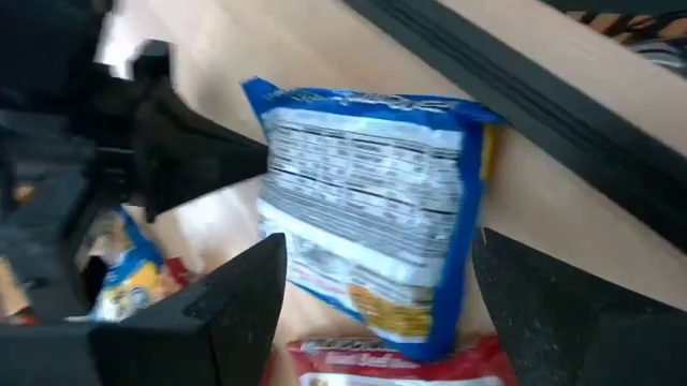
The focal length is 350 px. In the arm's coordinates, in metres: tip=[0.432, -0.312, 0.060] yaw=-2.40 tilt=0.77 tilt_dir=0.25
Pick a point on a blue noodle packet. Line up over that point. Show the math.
Blue noodle packet: pixel (370, 194)
Going straight down, the gripper lands at: (422, 240)
Error right in the picture ≈ -0.024 m
Error up in the picture ≈ 0.017 m
Picture right, in the arm's axes = (cos(yaw), sin(yaw)) = (cos(-2.40), sin(-2.40)) = (-0.737, -0.675)
Picture up, in the arm's axes = (-sin(yaw), cos(yaw)) = (0.675, -0.737)
Move = error right × picture right + error up × picture up = -0.024 × (-0.737, -0.675) + 0.017 × (0.675, -0.737) = (0.029, 0.004) m
New position = tip + move = (0.432, -0.312) + (0.029, 0.004) = (0.461, -0.308) m
Distance to move = √(0.029² + 0.004²) = 0.029 m
Lined up before moving (within 0.02 m)? 0.029 ≥ 0.02, so no
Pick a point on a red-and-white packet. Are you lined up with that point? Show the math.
Red-and-white packet: pixel (337, 362)
Going straight down, the gripper lands at: (422, 240)
Error right in the picture ≈ -0.050 m
Error up in the picture ≈ -0.068 m
Picture right, in the arm's axes = (cos(yaw), sin(yaw)) = (cos(-2.40), sin(-2.40)) = (-0.737, -0.675)
Picture up, in the arm's axes = (-sin(yaw), cos(yaw)) = (0.675, -0.737)
Move = error right × picture right + error up × picture up = -0.050 × (-0.737, -0.675) + (-0.068) × (0.675, -0.737) = (-0.009, 0.084) m
New position = tip + move = (0.432, -0.312) + (-0.009, 0.084) = (0.423, -0.228) m
Distance to move = √((-0.009)² + 0.084²) = 0.084 m
Lined up (within 0.02 m)? 0.084 ≥ 0.02, so no
